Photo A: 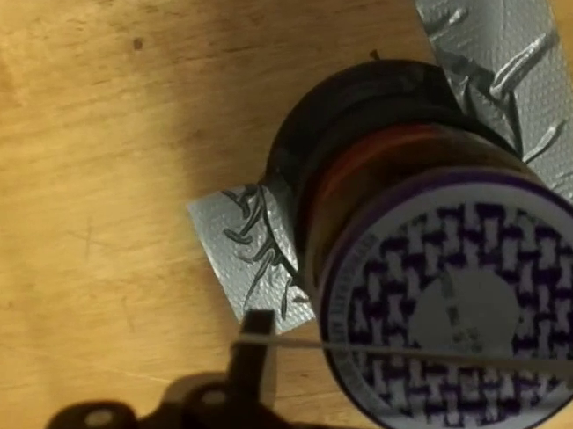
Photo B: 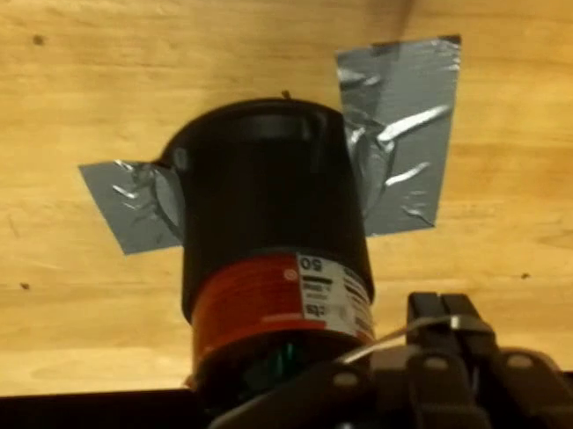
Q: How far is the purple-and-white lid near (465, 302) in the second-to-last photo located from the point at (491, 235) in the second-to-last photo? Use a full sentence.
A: Measured point to point, the purple-and-white lid near (465, 302) in the second-to-last photo and the point at (491, 235) in the second-to-last photo are 16 mm apart.
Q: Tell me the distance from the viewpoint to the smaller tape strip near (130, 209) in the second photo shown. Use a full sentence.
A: Along the camera's viewing axis, the smaller tape strip near (130, 209) in the second photo shown is 318 mm out.
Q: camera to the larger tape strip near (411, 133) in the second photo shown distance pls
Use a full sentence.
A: The photo places the larger tape strip near (411, 133) in the second photo shown at a depth of 289 mm.
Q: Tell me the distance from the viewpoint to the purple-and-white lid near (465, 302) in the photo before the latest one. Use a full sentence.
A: The range from the camera to the purple-and-white lid near (465, 302) in the photo before the latest one is 142 mm.
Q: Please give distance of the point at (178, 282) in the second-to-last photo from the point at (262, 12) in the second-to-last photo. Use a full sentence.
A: The point at (262, 12) in the second-to-last photo lies at a distance from the point at (178, 282) in the second-to-last photo of about 117 mm.
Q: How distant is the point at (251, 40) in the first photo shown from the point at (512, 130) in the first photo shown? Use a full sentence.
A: A string stretched from the point at (512, 130) in the first photo shown to the point at (251, 40) in the first photo shown would measure 110 mm.
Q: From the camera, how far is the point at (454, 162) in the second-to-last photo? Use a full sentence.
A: The camera depth at the point at (454, 162) in the second-to-last photo is 154 mm.
